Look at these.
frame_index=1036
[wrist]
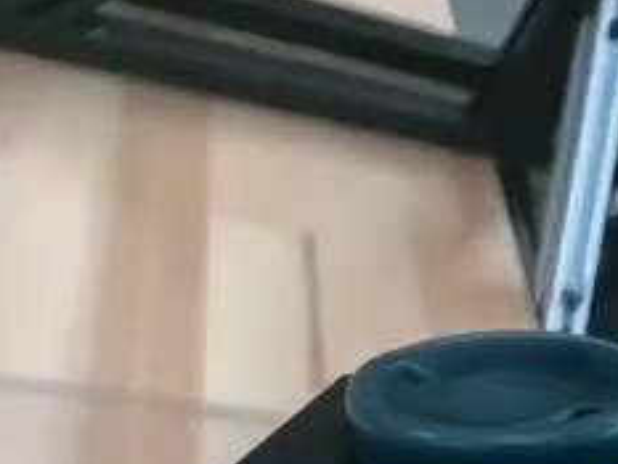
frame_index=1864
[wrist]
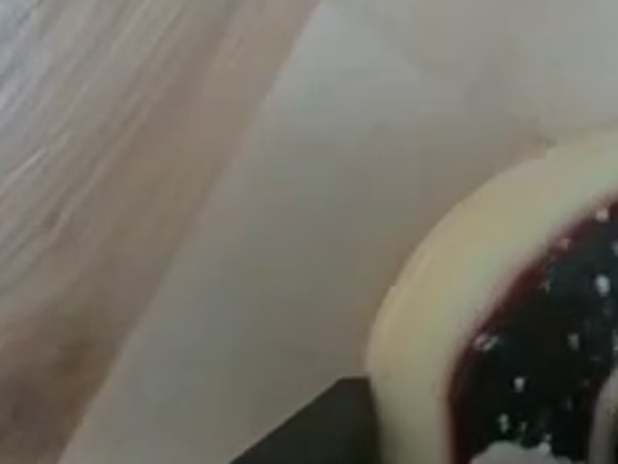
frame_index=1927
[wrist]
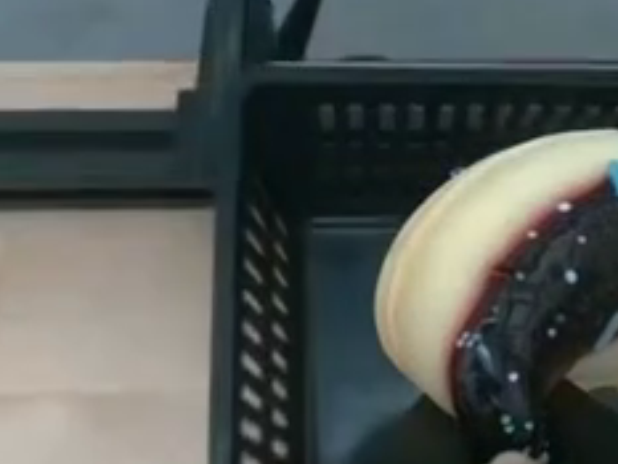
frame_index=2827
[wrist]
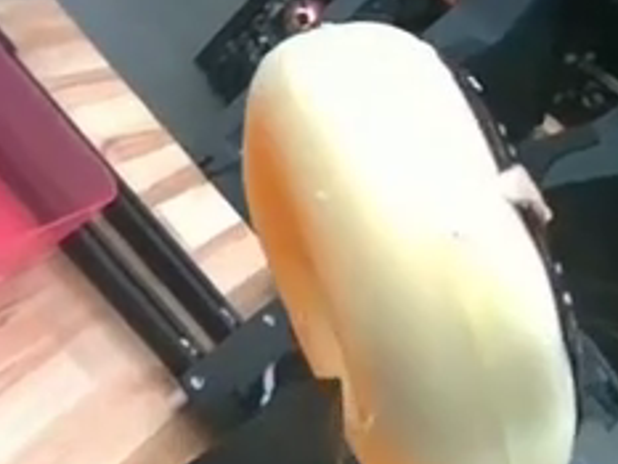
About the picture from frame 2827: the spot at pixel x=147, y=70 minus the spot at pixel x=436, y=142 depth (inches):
93
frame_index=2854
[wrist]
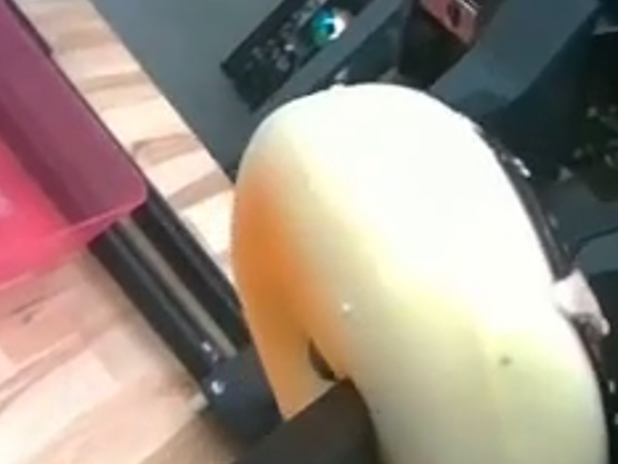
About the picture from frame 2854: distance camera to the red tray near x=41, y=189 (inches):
23
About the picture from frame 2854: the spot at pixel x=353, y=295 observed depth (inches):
4
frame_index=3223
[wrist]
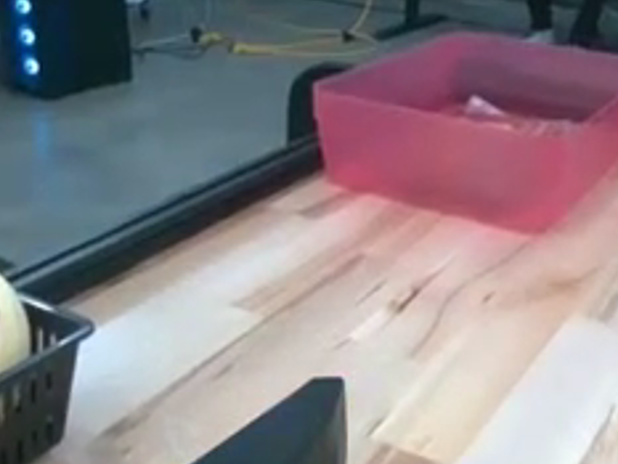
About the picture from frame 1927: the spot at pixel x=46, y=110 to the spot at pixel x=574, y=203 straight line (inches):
7
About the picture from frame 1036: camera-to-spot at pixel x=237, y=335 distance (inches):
12
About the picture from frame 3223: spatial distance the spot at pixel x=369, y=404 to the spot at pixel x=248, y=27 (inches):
174
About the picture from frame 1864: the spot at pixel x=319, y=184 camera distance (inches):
4
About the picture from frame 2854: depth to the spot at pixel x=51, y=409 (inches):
20
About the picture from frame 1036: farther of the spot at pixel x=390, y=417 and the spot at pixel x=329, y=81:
spot at pixel x=329, y=81
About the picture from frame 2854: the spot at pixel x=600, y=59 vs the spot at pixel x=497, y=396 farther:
spot at pixel x=600, y=59
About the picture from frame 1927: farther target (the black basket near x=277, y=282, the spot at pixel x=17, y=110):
spot at pixel x=17, y=110
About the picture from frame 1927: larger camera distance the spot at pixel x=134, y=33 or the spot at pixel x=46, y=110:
spot at pixel x=134, y=33
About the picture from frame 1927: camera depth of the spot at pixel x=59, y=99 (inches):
10
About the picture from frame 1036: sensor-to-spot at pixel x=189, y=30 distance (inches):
16
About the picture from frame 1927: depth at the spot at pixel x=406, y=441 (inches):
3
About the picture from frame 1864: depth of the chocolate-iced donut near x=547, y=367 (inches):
4
